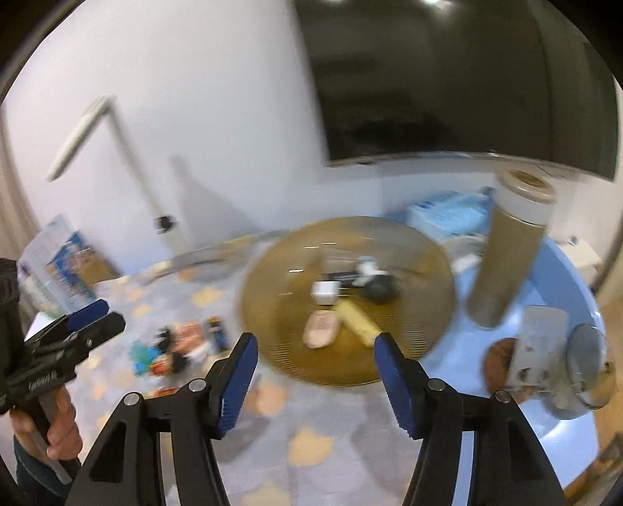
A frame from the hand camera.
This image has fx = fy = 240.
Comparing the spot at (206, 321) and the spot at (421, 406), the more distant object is the spot at (206, 321).
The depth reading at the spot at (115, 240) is 50.7 centimeters.
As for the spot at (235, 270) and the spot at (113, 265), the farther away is the spot at (113, 265).
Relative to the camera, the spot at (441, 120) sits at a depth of 26.7 centimeters.
